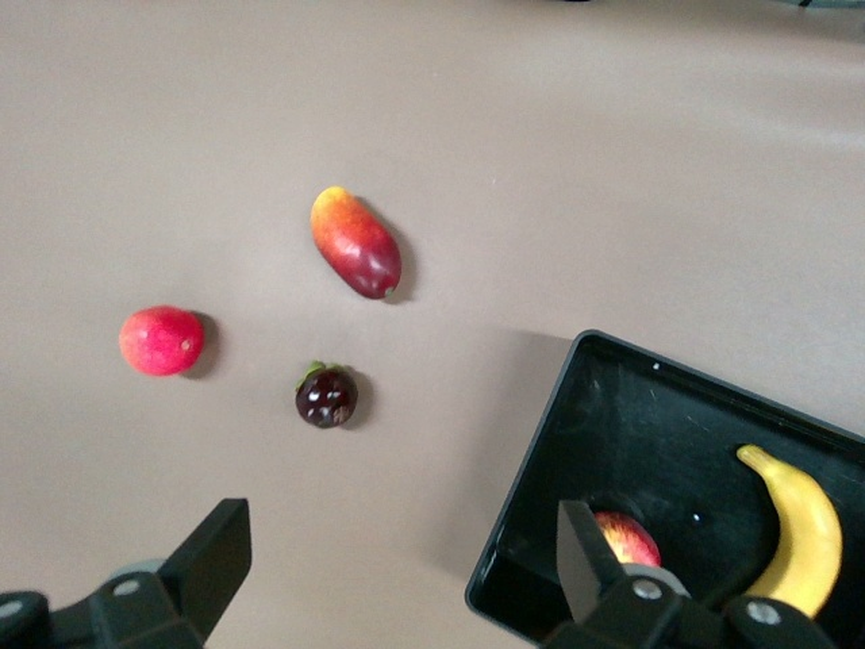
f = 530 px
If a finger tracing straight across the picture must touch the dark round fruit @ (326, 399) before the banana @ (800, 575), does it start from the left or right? left
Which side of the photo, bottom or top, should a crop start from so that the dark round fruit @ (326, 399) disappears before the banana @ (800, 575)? top
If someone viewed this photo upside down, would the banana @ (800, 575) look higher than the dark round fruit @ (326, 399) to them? yes
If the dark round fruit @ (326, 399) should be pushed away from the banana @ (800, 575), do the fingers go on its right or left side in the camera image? right
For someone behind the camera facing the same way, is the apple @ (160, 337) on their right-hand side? no
